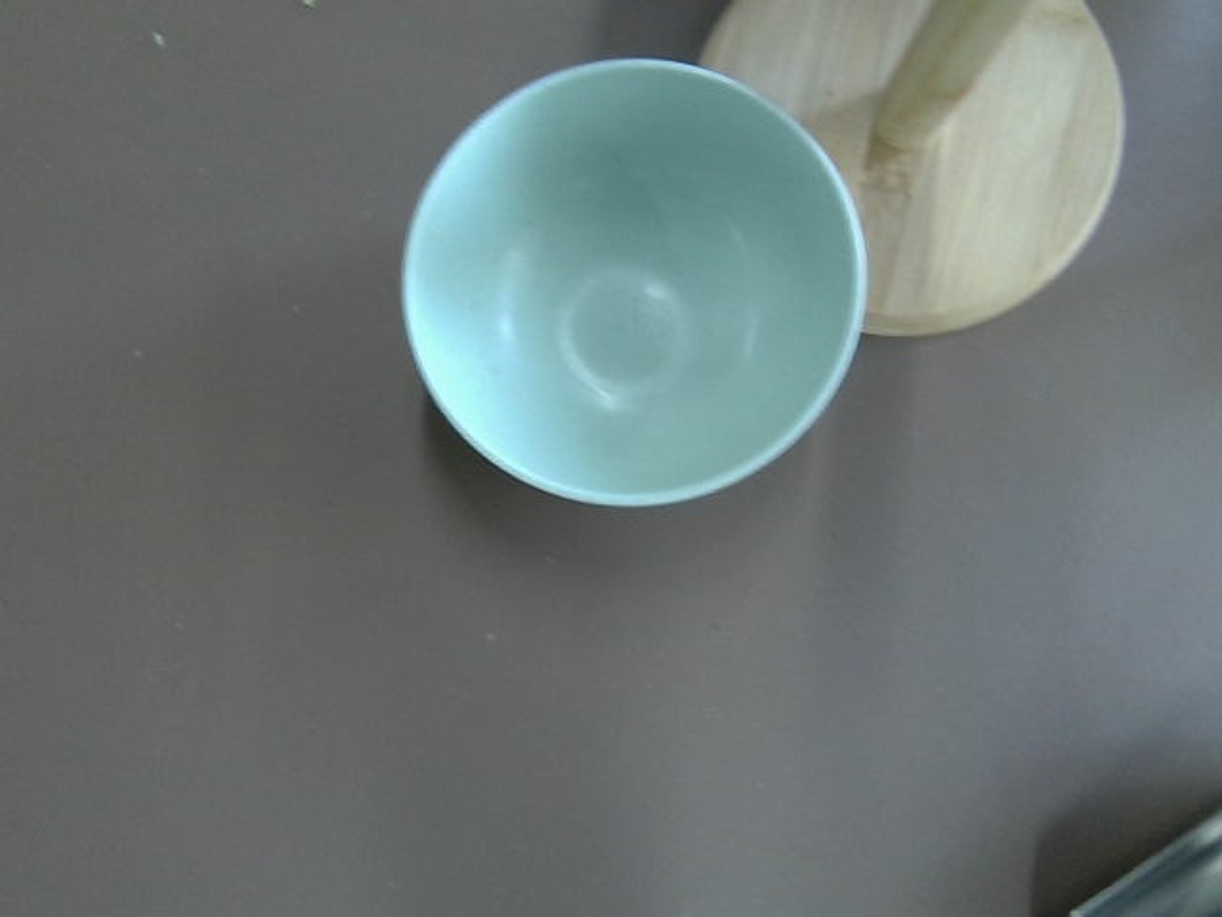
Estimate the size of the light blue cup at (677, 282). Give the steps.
Physical size ≈ 13.5 cm
Endpoints: (405, 282), (863, 282)
Size in pixels = 863 − 405 = 458 px
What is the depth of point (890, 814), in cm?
29.9
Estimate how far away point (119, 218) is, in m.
0.325
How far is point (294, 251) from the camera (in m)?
0.322
